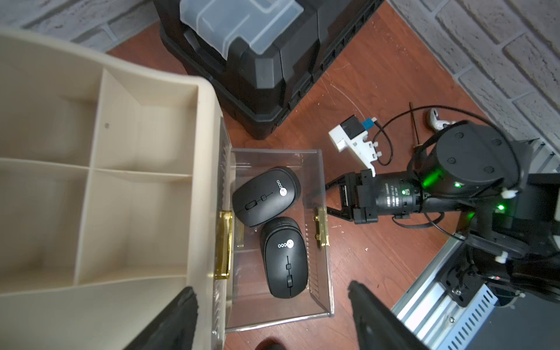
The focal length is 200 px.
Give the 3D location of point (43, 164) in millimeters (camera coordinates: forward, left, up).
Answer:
(112, 132, 9)

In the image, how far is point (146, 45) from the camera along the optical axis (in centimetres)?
39.3

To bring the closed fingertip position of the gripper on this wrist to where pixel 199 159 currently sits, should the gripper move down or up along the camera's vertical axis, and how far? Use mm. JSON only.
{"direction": "up", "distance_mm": 63}

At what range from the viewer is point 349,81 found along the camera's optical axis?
43.7cm

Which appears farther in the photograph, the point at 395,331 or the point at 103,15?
the point at 103,15

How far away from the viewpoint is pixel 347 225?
0.39 metres

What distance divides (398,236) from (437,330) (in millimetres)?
175

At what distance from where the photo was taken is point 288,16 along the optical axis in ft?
0.74

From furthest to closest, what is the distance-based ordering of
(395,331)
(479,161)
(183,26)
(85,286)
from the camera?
(183,26)
(479,161)
(85,286)
(395,331)

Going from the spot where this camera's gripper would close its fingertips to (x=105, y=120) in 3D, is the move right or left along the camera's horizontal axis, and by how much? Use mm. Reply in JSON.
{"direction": "left", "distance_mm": 105}

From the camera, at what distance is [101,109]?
0.12 meters

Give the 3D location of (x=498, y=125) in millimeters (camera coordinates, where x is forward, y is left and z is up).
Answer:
(496, -563, 131)

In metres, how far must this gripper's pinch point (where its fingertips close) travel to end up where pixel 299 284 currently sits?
0.17

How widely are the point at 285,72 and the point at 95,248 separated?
0.23m

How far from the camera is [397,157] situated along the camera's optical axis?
422 millimetres

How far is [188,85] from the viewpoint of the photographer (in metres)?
0.14

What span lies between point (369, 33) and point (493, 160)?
0.41m

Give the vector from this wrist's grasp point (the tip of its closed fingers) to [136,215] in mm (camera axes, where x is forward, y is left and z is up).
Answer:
(52, 104, 26)

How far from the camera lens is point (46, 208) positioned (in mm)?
130

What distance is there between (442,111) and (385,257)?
341 millimetres

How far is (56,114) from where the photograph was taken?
132mm

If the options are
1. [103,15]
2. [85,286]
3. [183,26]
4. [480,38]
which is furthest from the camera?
[480,38]

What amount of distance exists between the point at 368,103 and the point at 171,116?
415 mm

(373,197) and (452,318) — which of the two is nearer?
(373,197)

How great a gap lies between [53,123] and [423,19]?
721 millimetres

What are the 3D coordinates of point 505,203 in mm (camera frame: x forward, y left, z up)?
(202, -238, -22)
